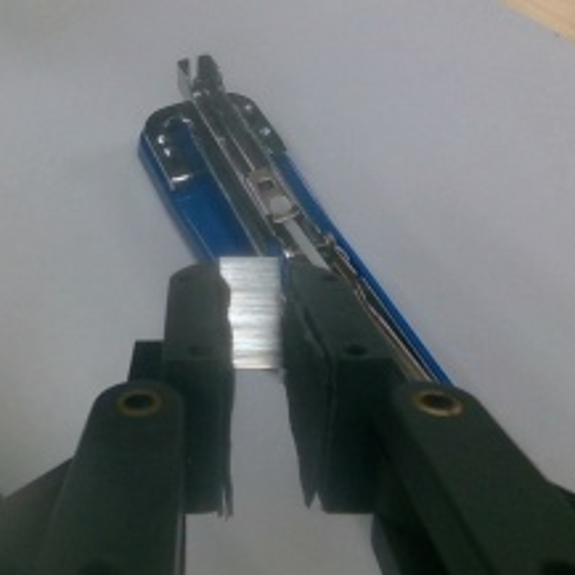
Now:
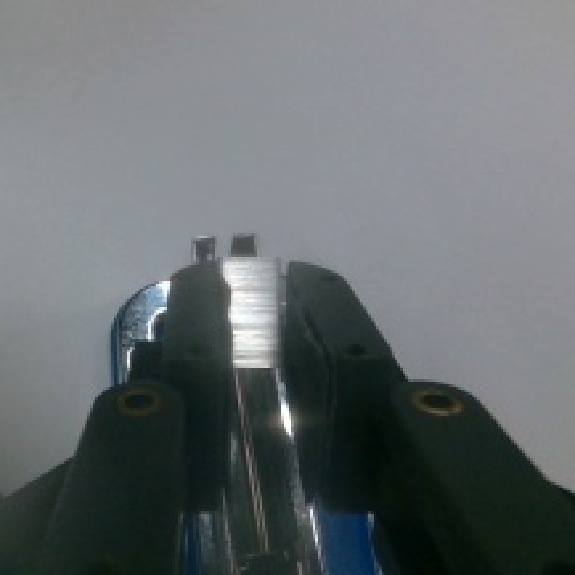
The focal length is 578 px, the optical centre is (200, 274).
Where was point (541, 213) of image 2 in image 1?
[365, 50]
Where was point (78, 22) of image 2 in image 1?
[49, 12]
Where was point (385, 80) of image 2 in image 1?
[256, 5]
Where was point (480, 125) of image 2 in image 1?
[319, 16]
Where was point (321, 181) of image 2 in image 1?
[234, 61]
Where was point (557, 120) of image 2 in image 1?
[363, 5]
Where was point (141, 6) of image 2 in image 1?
out of view
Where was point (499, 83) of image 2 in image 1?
out of view
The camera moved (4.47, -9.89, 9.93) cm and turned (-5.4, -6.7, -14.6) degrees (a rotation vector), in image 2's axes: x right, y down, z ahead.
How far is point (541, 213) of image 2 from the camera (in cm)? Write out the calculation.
Same point in image 1: (365, 50)
Lens distortion: small
With the camera's turn undone = (365, 50) rotated by (5.4, 6.7, 14.6) degrees = (513, 36)
Shift in y = 36 − 213 = -177 px
Pixels from centre = 36 − 274 = -238 px
Depth = (focal length × move down − pixels from centre × move ahead) / shift = (578 × (-9.89) − (-238) × 9.93) / (-177) = (-5716.42 − (-2363.34)) / (-177) = -3353.08 / (-177) = 18.9 cm
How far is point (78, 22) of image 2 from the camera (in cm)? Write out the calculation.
Same point in image 1: (49, 12)
Lens distortion: small
With the camera's turn undone = (49, 12) rotated by (5.4, 6.7, 14.6) degrees = (193, -74)
Shift in x = 193 − 78 = 115 px
Pixels from centre = 193 − 200 = -7 px
Depth = (focal length × move right − pixels from centre × move ahead) / shift = (578 × 4.47 − (-7) × 9.93) / 115 = (2583.66 − (-69.51)) / 115 = 2653.17 / 115 = 23.1 cm
